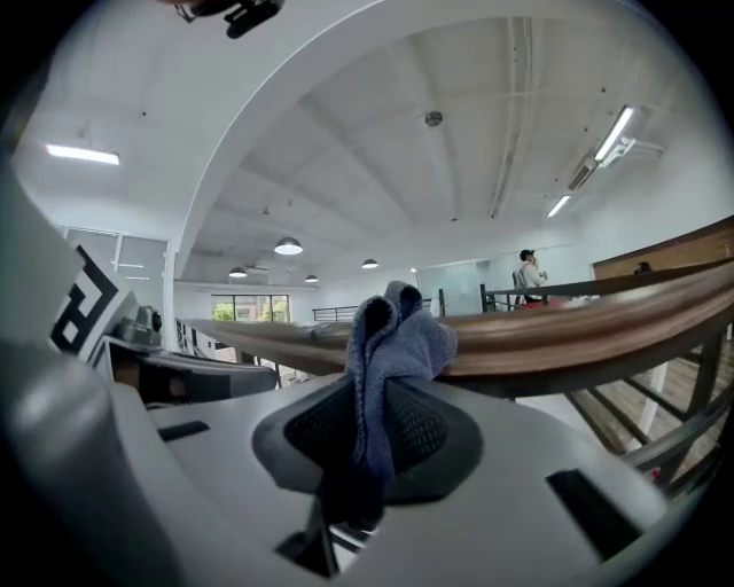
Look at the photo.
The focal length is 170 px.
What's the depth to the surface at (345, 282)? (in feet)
25.2
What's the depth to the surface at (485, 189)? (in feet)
11.8
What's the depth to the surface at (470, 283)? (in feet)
21.7
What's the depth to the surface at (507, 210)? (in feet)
13.9
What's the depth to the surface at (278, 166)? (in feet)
8.5
